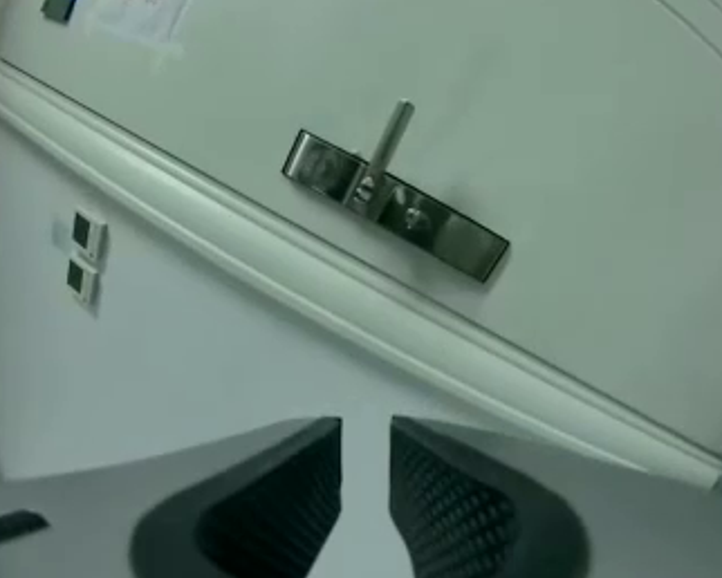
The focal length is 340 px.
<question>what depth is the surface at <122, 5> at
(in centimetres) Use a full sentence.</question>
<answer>The estimated depth of the surface at <122, 5> from the camera is 40.4 cm.</answer>
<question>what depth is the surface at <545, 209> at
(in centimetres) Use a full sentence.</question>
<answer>The estimated depth of the surface at <545, 209> from the camera is 42.2 cm.</answer>
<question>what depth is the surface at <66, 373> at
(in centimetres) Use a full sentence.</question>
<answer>The estimated depth of the surface at <66, 373> from the camera is 72.8 cm.</answer>
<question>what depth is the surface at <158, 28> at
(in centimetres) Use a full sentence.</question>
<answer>The estimated depth of the surface at <158, 28> from the camera is 41.4 cm.</answer>
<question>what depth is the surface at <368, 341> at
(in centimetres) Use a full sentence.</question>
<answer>The estimated depth of the surface at <368, 341> from the camera is 50.4 cm.</answer>
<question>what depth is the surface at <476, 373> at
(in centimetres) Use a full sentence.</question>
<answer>The estimated depth of the surface at <476, 373> from the camera is 50.5 cm.</answer>
